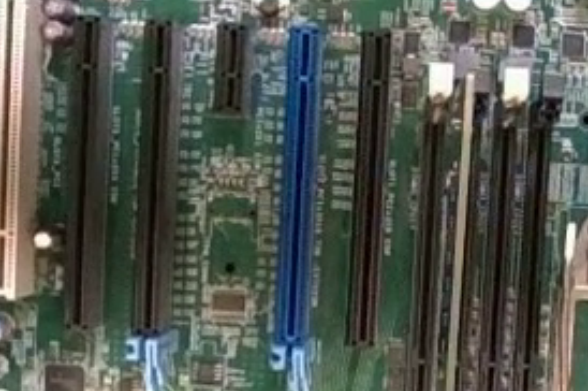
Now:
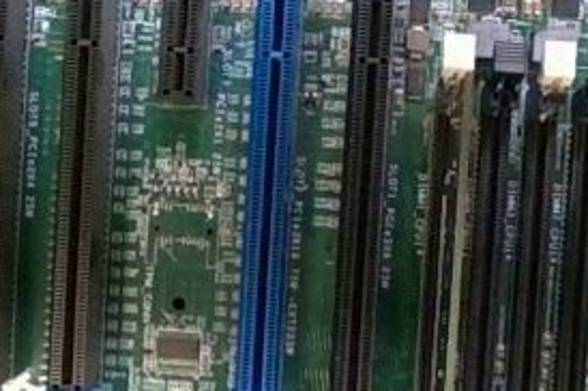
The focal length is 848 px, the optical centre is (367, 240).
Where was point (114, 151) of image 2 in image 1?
[178, 152]
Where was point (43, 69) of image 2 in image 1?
[124, 89]
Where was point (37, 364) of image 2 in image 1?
[121, 313]
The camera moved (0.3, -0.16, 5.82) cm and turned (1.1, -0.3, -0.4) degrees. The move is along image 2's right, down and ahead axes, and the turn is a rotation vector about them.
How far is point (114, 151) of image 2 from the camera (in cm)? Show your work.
In image 1: (178, 152)
Lens distortion: small
Without the rotation = (178, 152) rotated by (-1.1, 0.3, 0.4) degrees = (184, 167)
Shift in x = 184 − 114 = 70 px
Pixels from centre = 184 − 367 = -183 px
Depth = (focal length × move right − pixels from centre × move ahead) / shift = (848 × 0.3 − (-183) × 5.82) / 70 = (254.4 − (-1065.06)) / 70 = 1319.46 / 70 = 18.8 cm
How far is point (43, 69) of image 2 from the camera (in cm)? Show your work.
In image 1: (124, 89)
Lens distortion: small
Without the rotation = (124, 89) rotated by (-1.1, 0.3, 0.4) degrees = (131, 104)
Shift in x = 131 − 43 = 88 px
Pixels from centre = 131 − 367 = -236 px
Depth = (focal length × move right − pixels from centre × move ahead) / shift = (848 × 0.3 − (-236) × 5.82) / 88 = (254.4 − (-1373.52)) / 88 = 1627.92 / 88 = 18.5 cm
